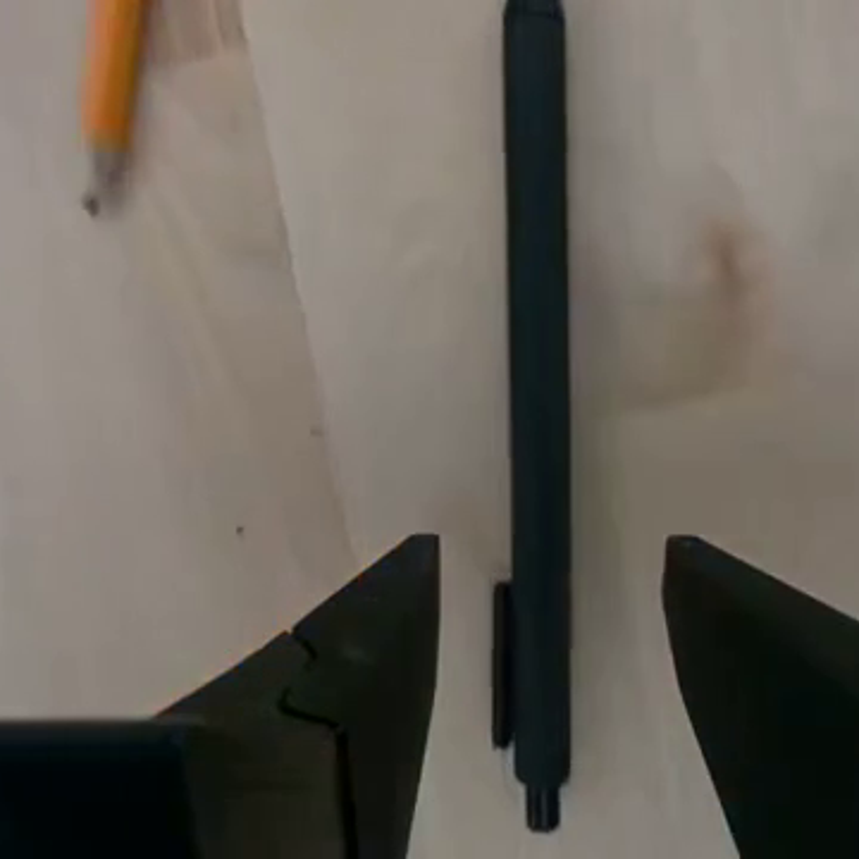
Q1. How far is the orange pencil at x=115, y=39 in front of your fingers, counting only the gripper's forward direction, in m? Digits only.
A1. 0.057

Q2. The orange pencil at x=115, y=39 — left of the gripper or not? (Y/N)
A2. Y

